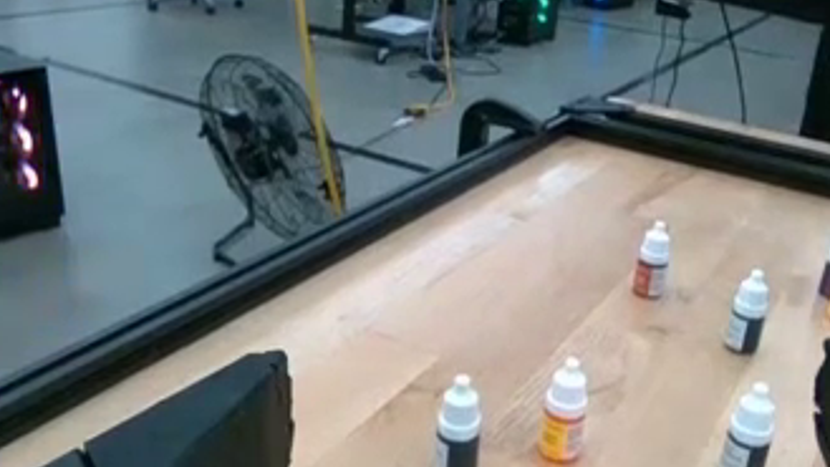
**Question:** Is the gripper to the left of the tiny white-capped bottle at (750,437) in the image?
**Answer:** yep

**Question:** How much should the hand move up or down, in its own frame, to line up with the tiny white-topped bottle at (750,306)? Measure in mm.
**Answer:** down: 145 millimetres

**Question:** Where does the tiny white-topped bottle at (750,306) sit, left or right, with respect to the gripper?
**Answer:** right

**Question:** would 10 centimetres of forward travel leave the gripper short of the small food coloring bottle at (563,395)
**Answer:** yep

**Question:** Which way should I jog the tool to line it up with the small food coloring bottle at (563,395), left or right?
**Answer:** right

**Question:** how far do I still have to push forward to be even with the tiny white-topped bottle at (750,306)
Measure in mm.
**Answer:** around 319 millimetres

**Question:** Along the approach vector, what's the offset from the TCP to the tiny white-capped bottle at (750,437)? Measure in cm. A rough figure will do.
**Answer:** around 21 centimetres

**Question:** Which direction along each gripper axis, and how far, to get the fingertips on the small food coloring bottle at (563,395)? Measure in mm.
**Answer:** right: 29 millimetres / down: 139 millimetres / forward: 217 millimetres

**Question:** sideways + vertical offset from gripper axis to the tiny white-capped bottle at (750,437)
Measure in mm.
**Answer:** right: 109 millimetres / down: 153 millimetres

